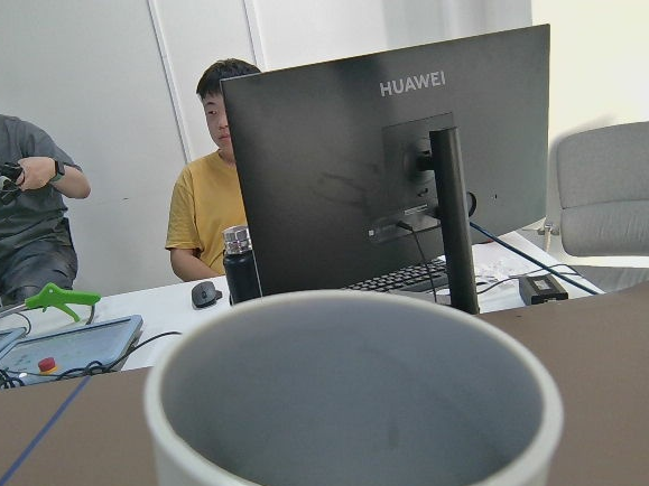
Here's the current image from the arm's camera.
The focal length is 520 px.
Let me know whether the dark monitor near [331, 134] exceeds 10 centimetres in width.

Yes.

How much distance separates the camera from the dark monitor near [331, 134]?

Around 702 millimetres.

